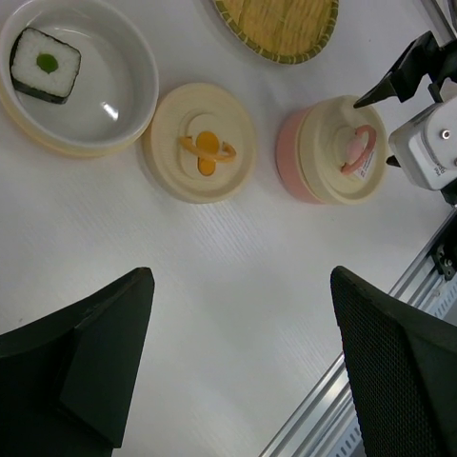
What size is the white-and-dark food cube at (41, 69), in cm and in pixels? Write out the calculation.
Physical size ~ 4.5 cm
Endpoints: (32, 95), (54, 38)
Size in the image = sqrt((54 - 32)**2 + (95 - 38)**2) = 61 px
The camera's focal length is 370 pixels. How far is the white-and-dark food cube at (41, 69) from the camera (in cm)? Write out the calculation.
Depth = focal length * physical size / size in the image = 370 * 4.5 / 61 = 27.3 cm
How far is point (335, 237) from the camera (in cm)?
48.0
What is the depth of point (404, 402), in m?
0.082
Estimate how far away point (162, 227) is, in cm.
35.9
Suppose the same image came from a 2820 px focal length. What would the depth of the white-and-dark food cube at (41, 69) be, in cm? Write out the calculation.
Depth = focal length * physical size / size in the image = 2820 * 4.5 / 61 = 208.0 cm
